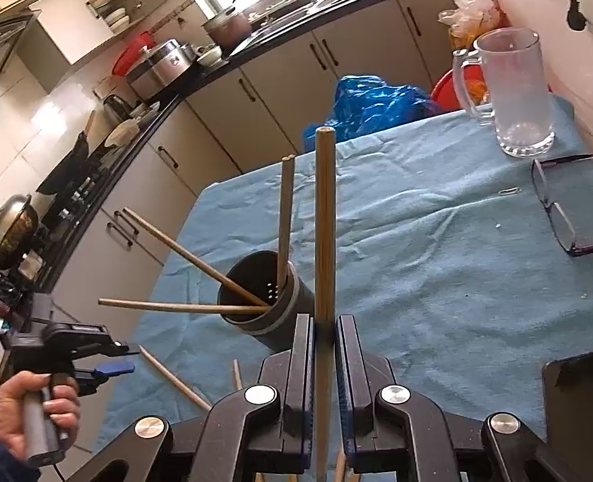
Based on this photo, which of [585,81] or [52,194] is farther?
[52,194]

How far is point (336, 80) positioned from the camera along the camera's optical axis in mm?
1383

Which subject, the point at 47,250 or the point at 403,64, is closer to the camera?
the point at 47,250

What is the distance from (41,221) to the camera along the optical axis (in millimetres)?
1252

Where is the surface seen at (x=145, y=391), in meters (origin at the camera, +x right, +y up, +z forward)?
(-0.221, -0.217, 0.449)

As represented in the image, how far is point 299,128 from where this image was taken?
5.319ft

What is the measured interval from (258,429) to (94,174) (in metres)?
1.558

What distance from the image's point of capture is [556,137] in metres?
0.357

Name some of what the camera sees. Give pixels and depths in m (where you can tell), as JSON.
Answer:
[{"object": "blue bag", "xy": [372, 106]}, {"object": "upright chopstick", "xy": [325, 225]}, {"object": "black phone", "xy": [588, 405], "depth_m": 0.181}, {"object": "dark round holder", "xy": [278, 305], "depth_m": 0.301}, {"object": "glass mug", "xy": [515, 100]}]

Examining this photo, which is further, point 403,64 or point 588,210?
point 403,64

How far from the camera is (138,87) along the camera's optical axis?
1531 mm

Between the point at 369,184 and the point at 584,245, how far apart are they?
0.302 m

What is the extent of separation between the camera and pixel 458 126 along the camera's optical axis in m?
0.471

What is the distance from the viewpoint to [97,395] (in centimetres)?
96.2

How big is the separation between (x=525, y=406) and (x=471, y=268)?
5.99 inches

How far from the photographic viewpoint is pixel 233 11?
1.534m

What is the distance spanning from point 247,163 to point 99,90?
3.305 ft

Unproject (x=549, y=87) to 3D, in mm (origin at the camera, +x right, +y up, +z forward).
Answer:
(590, 361, 618)
